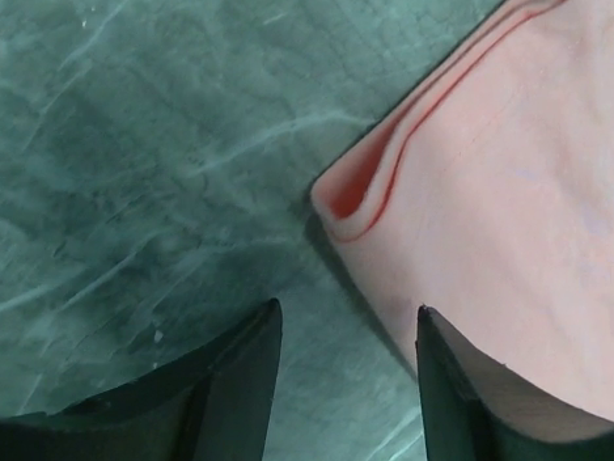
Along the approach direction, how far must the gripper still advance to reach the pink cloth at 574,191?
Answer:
approx. 78 millimeters
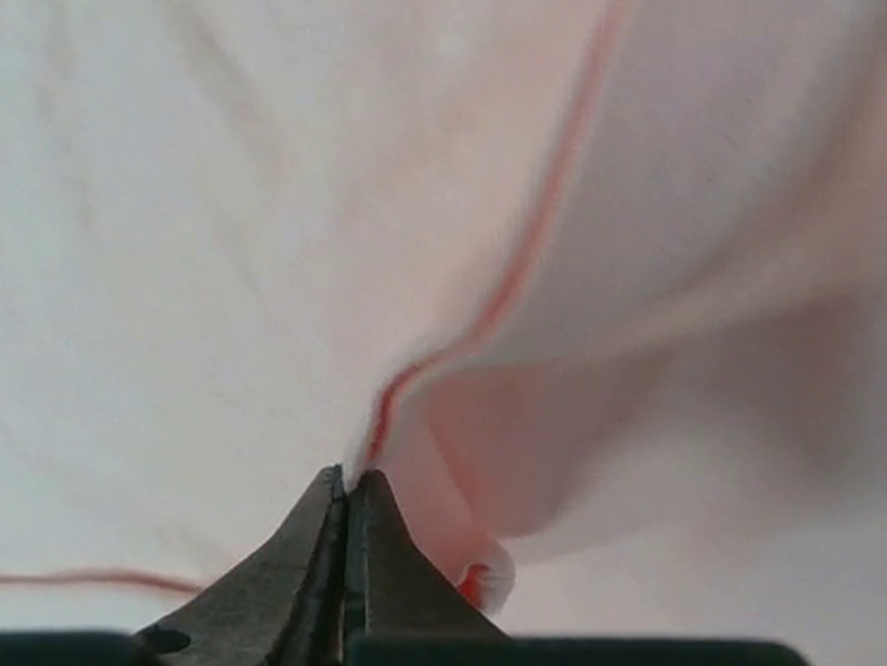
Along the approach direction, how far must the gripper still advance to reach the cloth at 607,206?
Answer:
approx. 40 millimeters
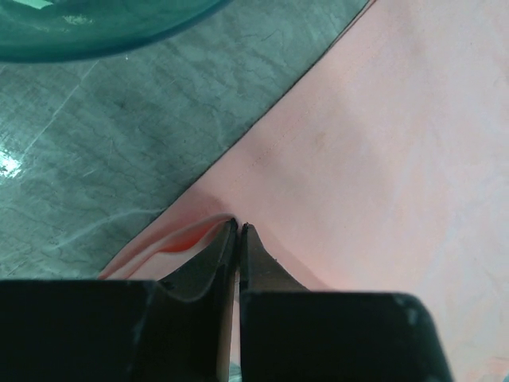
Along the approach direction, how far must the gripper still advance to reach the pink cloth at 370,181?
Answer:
approx. 77 millimeters
